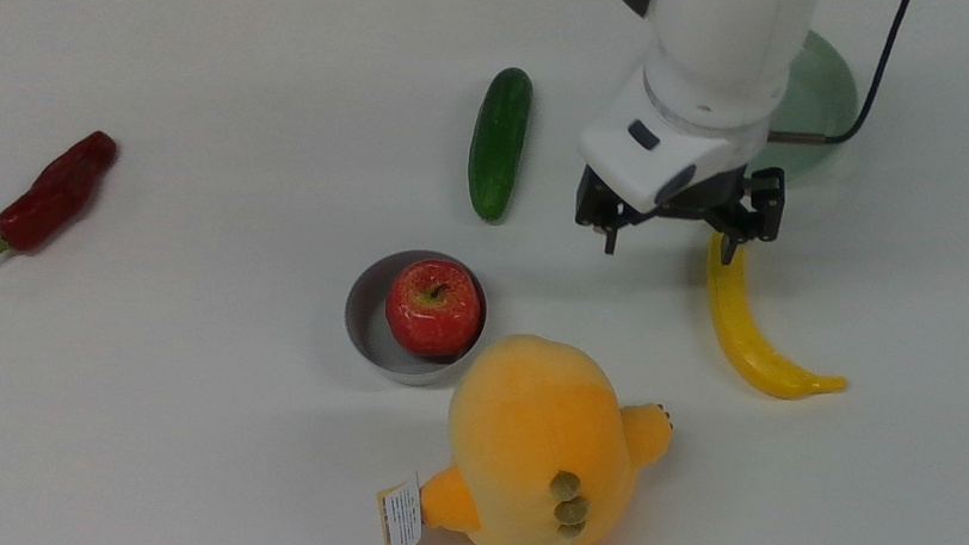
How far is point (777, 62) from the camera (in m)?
0.584
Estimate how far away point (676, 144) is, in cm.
63.9
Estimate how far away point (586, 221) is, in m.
0.792
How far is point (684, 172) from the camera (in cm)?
64.4
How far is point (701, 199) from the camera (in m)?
0.714
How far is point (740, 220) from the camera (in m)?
0.803
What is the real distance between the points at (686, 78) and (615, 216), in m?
0.193
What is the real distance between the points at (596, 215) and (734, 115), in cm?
19.4
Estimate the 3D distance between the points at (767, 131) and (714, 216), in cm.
11.2
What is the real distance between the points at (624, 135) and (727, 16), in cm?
11.6
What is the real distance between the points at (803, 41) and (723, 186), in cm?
13.8
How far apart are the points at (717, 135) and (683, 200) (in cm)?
8.6
